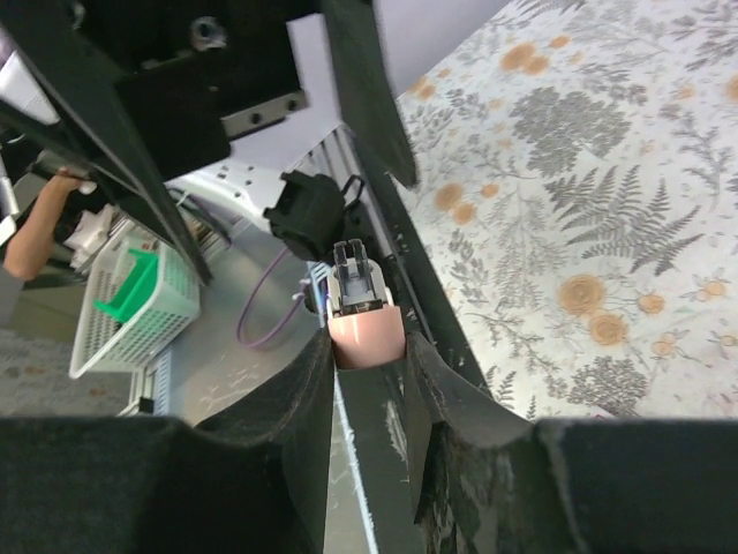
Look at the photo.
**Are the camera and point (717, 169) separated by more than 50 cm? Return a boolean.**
false

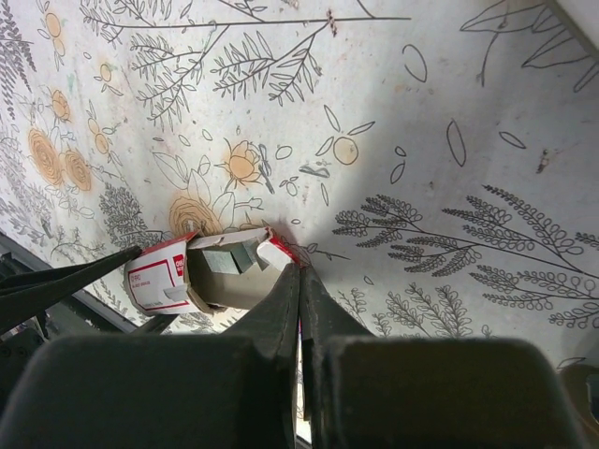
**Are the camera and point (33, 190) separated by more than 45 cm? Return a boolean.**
false

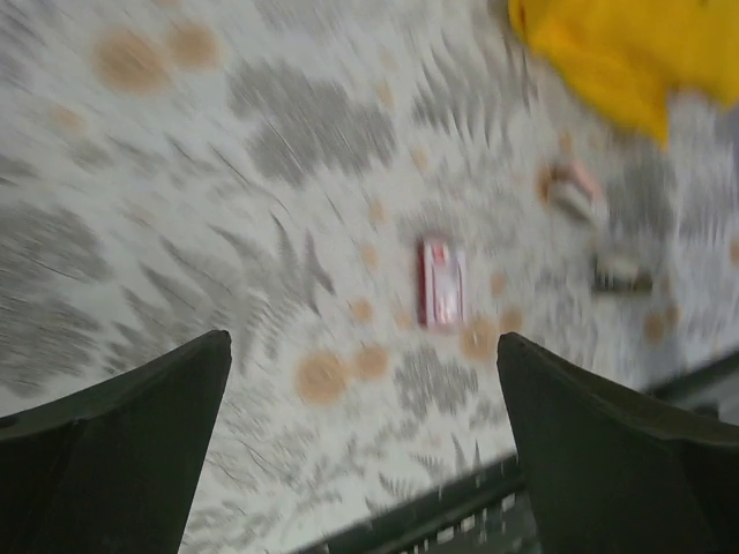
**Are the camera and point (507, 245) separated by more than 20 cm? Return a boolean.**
true

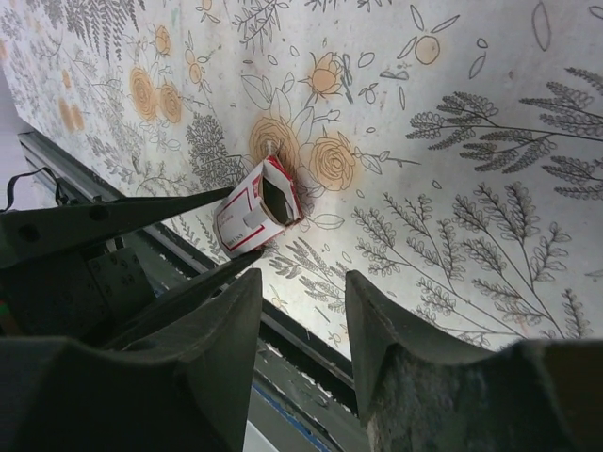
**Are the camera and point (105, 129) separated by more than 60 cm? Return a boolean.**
false

